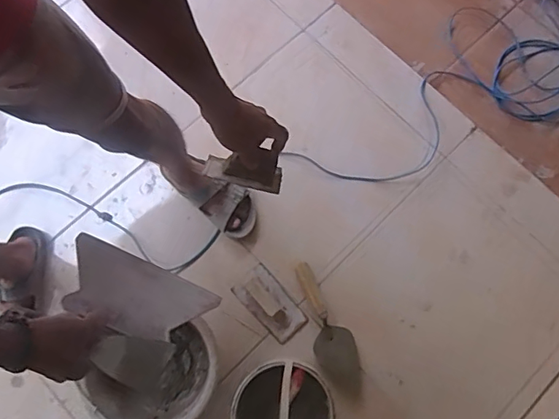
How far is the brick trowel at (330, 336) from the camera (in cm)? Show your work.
Endpoints: (309, 266), (350, 398)
Physical size ~ 30.4 cm
Apparent size = sqrt((350 - 309)**2 + (398 - 266)**2) = 138 px
Focal length ~ 490 px
Depth = focal length * physical size / apparent size = 490 * 30.4 / 138 = 107.9 cm
